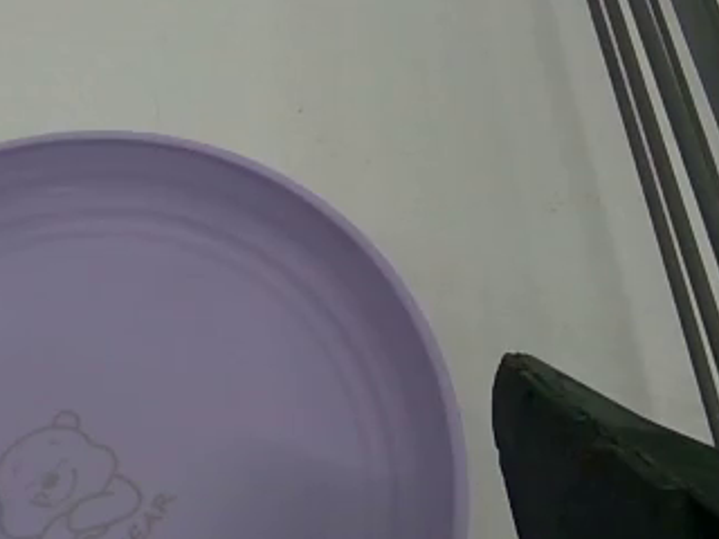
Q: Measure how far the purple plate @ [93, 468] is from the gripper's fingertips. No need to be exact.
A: 9 centimetres
